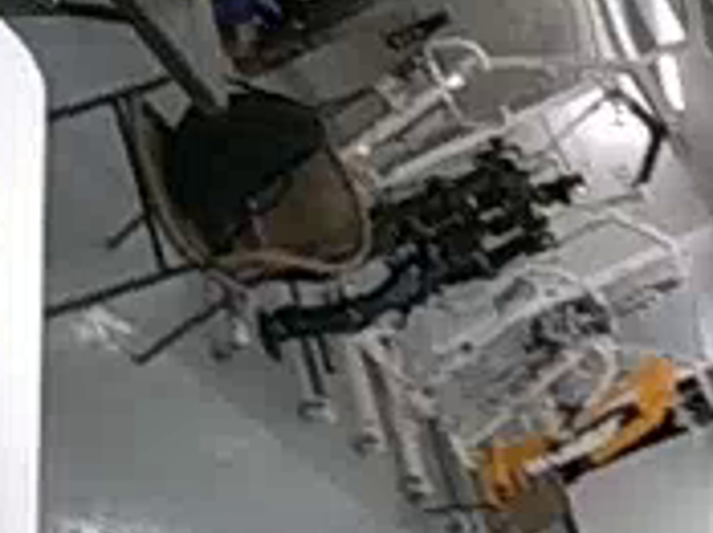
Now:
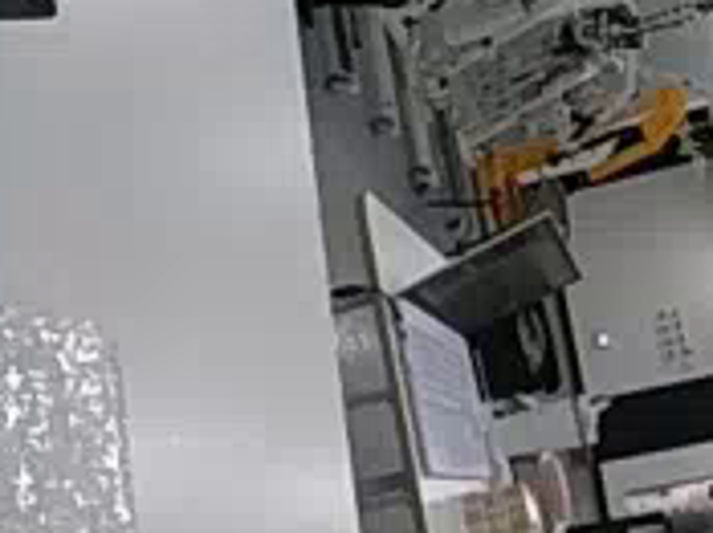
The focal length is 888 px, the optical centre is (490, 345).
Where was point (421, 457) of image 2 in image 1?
out of view
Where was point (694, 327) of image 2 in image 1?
out of view
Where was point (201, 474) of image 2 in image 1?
out of view
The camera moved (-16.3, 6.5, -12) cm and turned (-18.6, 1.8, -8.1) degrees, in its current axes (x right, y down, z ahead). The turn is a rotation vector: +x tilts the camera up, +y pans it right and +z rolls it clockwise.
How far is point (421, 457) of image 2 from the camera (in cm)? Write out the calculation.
In image 1: out of view, so can't triangulate
Depth ~ 114.0 cm
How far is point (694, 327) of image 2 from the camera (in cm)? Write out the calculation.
In image 1: out of view, so can't triangulate
Depth ~ 879.4 cm
